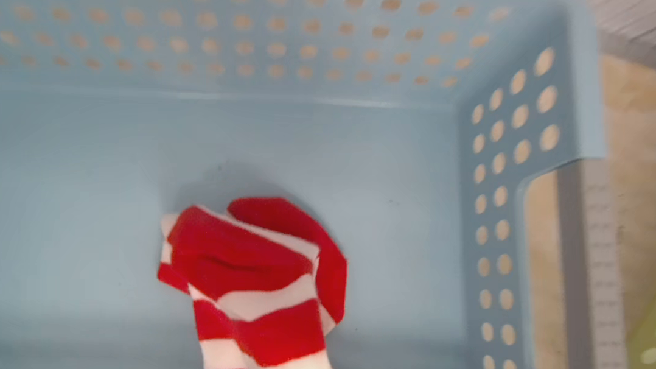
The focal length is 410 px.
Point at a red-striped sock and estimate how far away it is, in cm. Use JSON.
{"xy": [260, 332], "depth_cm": 15.5}
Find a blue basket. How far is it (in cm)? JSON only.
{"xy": [196, 35], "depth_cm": 17.9}
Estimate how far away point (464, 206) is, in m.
0.217
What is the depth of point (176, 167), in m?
0.213
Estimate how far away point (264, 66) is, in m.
0.199
